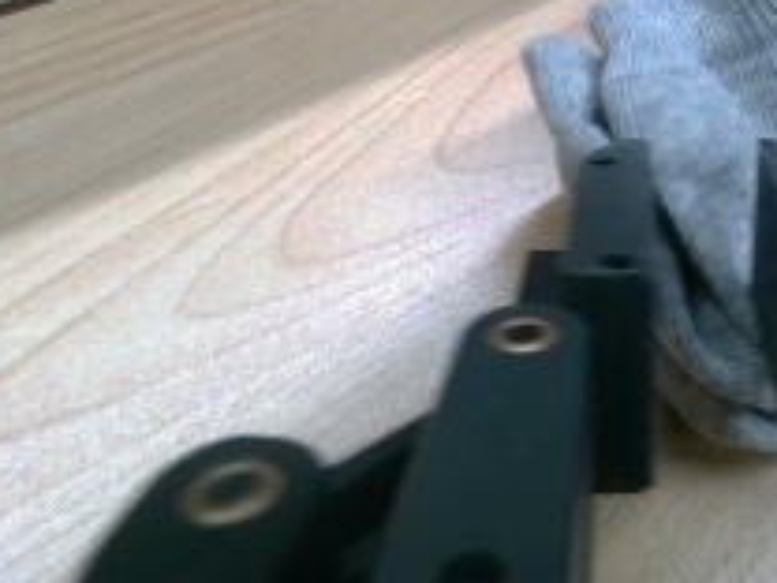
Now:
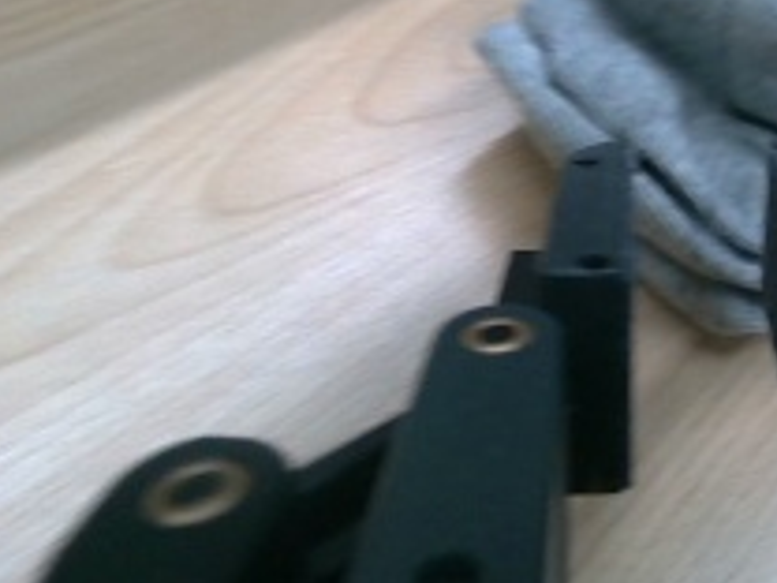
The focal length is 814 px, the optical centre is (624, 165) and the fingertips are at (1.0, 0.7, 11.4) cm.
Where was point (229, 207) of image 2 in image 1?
[303, 255]
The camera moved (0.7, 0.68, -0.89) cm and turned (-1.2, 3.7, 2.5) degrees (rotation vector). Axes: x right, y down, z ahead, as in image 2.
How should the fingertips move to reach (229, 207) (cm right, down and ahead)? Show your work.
Same point in image 1: (303, 255)
Lens distortion: small
Without the rotation = (303, 255) rotated by (1.2, -3.7, -2.5) degrees = (245, 255)
Disparity in y = 255 - 207 = 48 px
Pixels from centre = 255 - 165 = 90 px
Depth = (focal length · move down - pixels from centre · move ahead) / disparity = (814 · 0.68 - 90 · (-0.89)) / 48 = (553.52 - (-80.1)) / 48 = 633.62 / 48 = 13.2 cm
Right of the camera = (x - centre x) · depth / focal length = (229 - 624) · 13.2 / 814 = -6.4 cm
Down from the camera = (y - centre y) · depth / focal length = (207 - 165) · 13.2 / 814 = 0.7 cm
From the fingertips = (right, down, depth) - fingertips = (-6.4, 0.7, 13.2) - (1.0, 0.7, 11.4) = (-7.4, 0.0, 1.8) cm
Would the fingertips close on that exact spot? no
